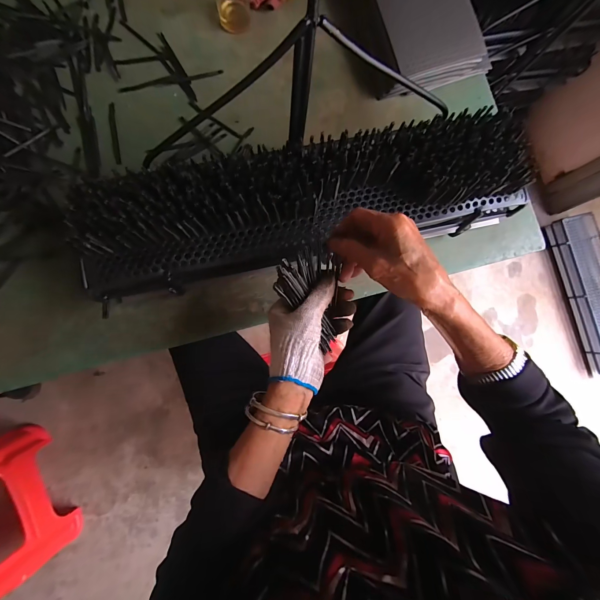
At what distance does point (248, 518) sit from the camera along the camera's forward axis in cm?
28.3

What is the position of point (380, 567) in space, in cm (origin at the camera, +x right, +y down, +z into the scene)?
(5.9, 19.7, 21.2)

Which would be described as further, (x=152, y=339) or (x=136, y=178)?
(x=152, y=339)

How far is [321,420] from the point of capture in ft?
1.291

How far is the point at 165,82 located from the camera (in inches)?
19.11

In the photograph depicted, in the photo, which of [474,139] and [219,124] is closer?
[474,139]

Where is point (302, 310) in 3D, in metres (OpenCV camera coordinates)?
(0.003, 0.011, 0.309)

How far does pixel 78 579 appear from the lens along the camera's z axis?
0.889m

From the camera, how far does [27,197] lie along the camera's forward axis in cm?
43.7

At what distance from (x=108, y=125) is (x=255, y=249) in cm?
34.5

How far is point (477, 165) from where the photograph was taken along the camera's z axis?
0.372 metres

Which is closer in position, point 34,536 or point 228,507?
point 228,507

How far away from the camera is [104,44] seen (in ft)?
1.572

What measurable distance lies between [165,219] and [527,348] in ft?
4.317

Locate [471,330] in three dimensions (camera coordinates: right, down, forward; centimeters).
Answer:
(16.9, 3.0, 28.5)

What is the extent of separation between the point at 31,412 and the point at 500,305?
1705 mm

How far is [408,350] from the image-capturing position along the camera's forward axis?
522 mm

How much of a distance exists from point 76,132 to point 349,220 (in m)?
0.475

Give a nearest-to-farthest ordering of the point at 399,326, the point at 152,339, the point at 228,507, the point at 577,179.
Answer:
the point at 228,507 → the point at 152,339 → the point at 399,326 → the point at 577,179

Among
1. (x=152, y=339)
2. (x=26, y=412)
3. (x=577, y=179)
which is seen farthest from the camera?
(x=577, y=179)

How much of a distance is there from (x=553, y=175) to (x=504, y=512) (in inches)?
55.37

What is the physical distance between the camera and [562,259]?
1.150m

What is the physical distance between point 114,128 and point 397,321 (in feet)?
1.886
